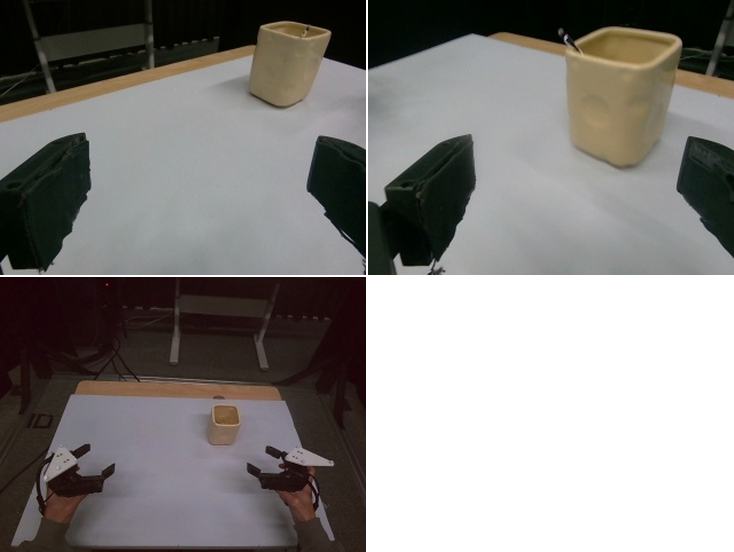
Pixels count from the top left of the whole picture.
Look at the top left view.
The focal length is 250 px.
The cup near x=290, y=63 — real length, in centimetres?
14.1 cm
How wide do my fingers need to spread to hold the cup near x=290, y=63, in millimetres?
98 mm
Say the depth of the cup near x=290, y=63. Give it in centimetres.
35.2 cm
